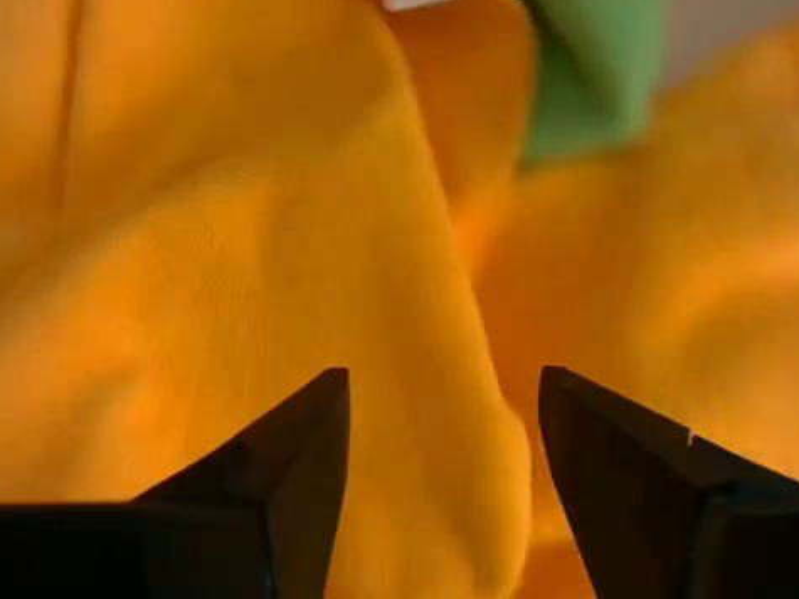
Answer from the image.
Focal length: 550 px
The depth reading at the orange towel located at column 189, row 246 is 0.150 m.
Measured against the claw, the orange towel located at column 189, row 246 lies left.
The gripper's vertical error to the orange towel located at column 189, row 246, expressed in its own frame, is 0.016 m up.
